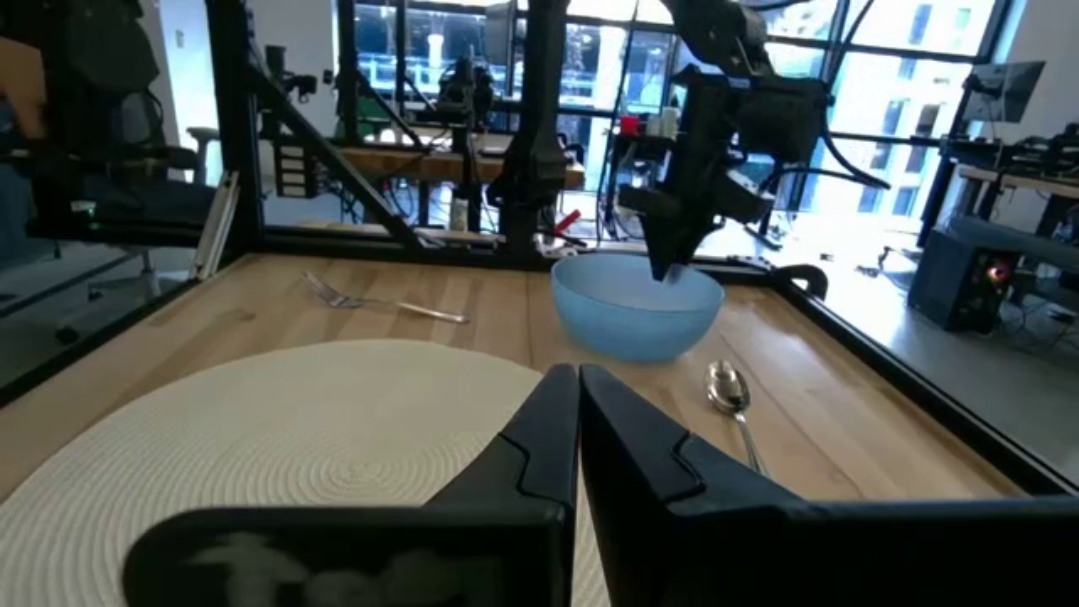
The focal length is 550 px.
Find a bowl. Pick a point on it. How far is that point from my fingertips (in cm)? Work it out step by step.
Where the fingertips would meet: pixel (589, 394), depth ≈ 10.9 cm
Bowl: pixel (638, 319), depth ≈ 48.7 cm
Ahead = object depth - fingertip depth = 48.7 - 10.9 = 37.8 cm
Right of the fingertips ≈ 8.0 cm
Down from the fingertips ≈ -0.2 cm
Total distance = √(ahead² + right² + down²) = √(37.8² + 8.0² + (-0.2)²) = 38.6 cm
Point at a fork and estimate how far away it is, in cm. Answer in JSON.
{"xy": [339, 300], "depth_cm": 60.5}
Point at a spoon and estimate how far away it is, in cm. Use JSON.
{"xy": [725, 381], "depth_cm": 46.9}
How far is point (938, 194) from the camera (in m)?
3.728
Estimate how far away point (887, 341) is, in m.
2.818
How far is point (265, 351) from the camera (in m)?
0.485
